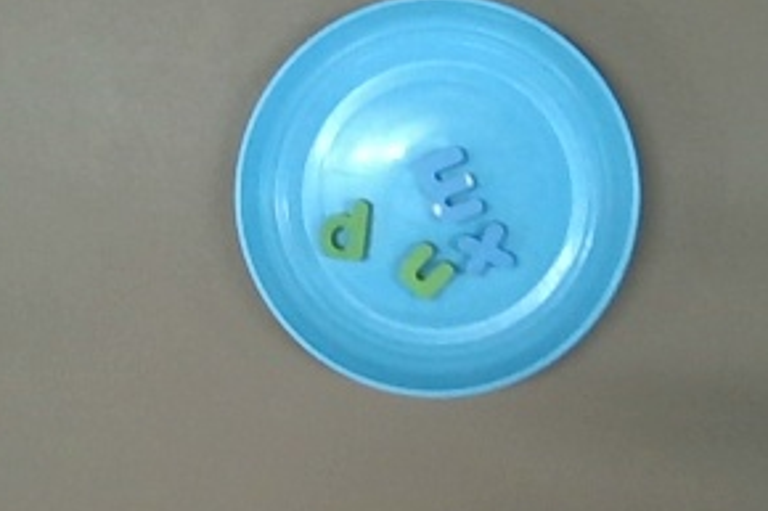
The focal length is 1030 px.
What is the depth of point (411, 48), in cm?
51.8
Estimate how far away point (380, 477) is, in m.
0.555
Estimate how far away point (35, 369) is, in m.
0.587
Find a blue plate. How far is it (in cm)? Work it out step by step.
Pixel: (438, 181)
Opposite edges: (237, 195), (639, 195)
Apparent size = 639 - 237 = 402 px
Actual size ≈ 20.0 cm
Distance = focal length * actual size / apparent size = 1030 * 20.0 / 402 = 51.2 cm
